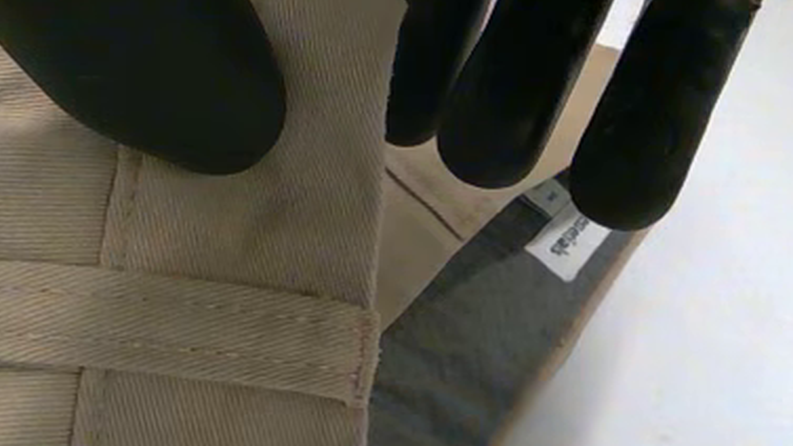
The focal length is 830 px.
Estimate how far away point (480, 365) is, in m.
0.218
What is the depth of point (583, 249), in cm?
26.8
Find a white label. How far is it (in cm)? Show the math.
Location: (577, 242)
Opposite edges: (547, 225), (588, 258)
Size in pixels = √((588 - 547)² + (258 - 225)²) = 53 px
True size ≈ 1.7 cm
Distance = focal length · true size / size in pixels = 830 · 1.7 / 53 = 26.6 cm
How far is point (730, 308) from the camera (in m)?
0.270
